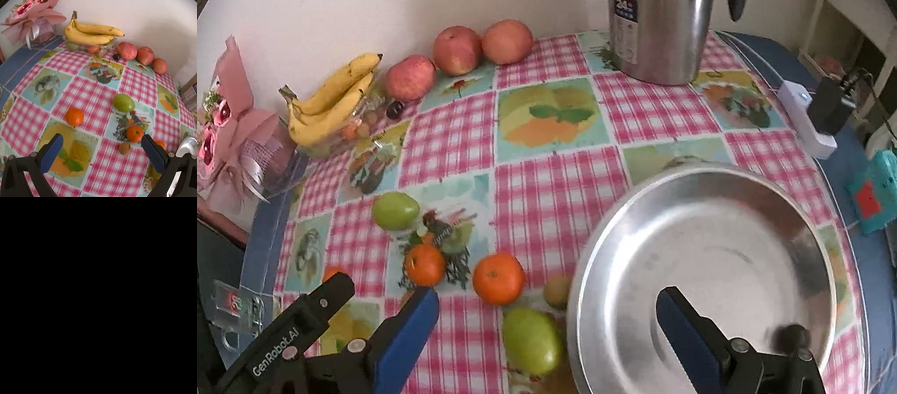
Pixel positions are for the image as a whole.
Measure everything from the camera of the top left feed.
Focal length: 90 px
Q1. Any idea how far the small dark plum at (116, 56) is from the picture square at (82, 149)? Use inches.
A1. About 11.9 in.

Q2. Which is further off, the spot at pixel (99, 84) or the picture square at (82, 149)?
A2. The spot at pixel (99, 84).

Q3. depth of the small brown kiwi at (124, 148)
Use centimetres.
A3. About 15.2 cm.

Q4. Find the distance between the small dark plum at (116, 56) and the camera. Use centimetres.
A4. About 30.7 cm.

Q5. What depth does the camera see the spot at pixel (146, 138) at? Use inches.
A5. About 3.4 in.

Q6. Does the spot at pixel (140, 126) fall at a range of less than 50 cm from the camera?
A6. Yep.

